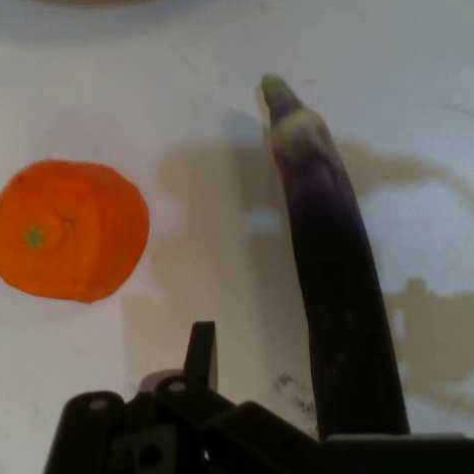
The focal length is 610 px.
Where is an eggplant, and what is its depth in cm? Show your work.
Pixel: (353, 363)
Opposite edges: (296, 261), (370, 249)
Size in the image = √((370 − 296)² + (261 − 249)²) = 75 px
Real size ≈ 3.1 cm
Depth = focal length × real size ÷ size in the image = 610 × 3.1 ÷ 75 = 25.2 cm
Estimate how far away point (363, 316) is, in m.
0.238
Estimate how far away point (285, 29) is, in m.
0.273
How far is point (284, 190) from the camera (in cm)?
26.1
